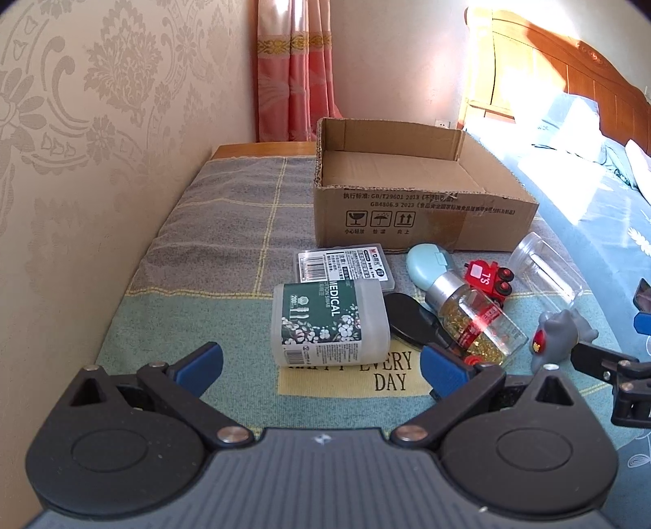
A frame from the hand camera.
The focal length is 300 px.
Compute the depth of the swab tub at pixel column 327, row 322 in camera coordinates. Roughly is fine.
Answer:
Depth: 21 cm.
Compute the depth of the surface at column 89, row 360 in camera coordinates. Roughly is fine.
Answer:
Depth: 21 cm.
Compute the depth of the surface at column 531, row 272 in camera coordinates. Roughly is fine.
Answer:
Depth: 28 cm.
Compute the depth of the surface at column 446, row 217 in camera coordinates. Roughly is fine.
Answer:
Depth: 29 cm.
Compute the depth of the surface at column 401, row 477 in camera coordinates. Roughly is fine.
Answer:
Depth: 5 cm.
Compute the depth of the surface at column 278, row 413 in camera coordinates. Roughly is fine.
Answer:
Depth: 20 cm.
